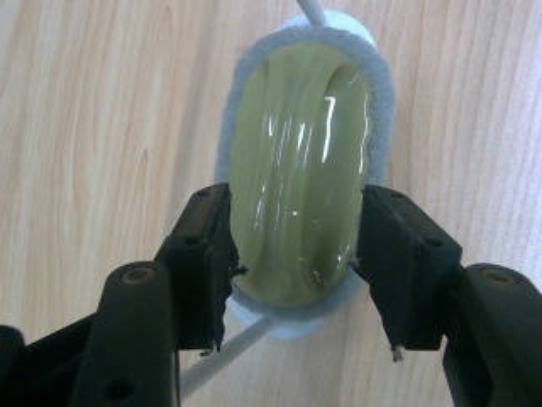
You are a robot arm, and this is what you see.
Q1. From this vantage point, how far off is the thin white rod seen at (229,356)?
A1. 15.0 centimetres

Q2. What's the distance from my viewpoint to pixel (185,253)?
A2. 7.4 centimetres

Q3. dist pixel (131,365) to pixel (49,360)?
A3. 2.1 centimetres

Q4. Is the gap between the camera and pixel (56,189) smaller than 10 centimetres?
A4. No

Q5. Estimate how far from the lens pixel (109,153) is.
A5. 26.5 centimetres

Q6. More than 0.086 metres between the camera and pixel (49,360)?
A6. No

